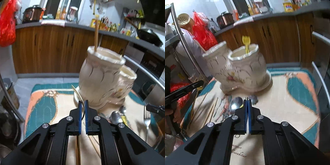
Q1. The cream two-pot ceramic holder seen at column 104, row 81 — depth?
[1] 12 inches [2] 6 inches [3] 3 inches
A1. 2

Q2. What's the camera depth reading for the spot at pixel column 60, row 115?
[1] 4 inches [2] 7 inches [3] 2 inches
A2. 2

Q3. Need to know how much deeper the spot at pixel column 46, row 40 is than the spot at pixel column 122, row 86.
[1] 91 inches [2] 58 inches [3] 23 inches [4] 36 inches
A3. 3

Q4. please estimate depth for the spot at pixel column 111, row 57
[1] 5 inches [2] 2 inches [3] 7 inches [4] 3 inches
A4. 3

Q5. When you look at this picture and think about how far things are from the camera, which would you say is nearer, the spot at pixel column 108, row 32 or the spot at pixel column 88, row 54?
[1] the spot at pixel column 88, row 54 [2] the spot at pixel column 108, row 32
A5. 1

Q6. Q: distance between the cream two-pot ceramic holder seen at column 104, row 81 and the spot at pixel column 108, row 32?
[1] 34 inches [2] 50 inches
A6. 1

